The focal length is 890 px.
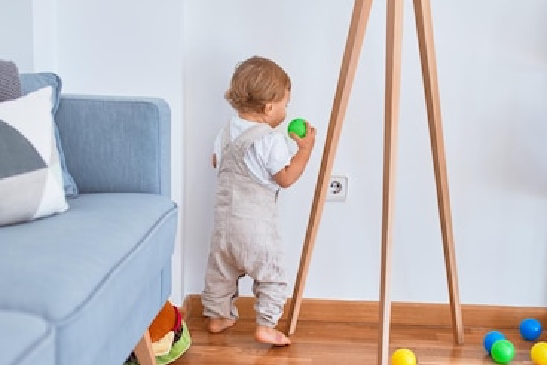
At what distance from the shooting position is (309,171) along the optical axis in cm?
276

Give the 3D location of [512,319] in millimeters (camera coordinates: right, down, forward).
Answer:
(754, 434, 2792)

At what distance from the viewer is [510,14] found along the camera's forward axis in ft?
8.73

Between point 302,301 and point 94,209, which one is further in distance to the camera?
point 302,301

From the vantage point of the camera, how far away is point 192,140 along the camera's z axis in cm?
277

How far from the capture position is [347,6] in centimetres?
268

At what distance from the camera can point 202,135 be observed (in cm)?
277

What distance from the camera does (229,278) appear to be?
2.66m

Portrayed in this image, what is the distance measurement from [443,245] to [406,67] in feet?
1.79

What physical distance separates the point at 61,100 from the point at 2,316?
38.3 inches

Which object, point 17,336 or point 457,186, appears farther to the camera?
point 457,186

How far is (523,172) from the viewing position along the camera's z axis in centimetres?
273

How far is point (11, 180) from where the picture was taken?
5.85 feet

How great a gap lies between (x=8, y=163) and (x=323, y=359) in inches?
43.0

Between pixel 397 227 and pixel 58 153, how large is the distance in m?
1.17

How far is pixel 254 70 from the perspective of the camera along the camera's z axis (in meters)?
2.52

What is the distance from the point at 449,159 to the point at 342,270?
0.48 meters

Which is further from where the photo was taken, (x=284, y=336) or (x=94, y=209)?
(x=284, y=336)

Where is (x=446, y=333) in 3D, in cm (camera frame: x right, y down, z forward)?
(54, 47, 274)

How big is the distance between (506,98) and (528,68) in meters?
0.11

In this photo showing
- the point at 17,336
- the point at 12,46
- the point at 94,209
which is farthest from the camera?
the point at 12,46

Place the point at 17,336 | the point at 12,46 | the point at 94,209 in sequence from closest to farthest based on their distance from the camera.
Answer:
the point at 17,336
the point at 94,209
the point at 12,46

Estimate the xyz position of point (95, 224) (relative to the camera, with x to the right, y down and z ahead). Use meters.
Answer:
(-0.36, 0.09, 1.80)
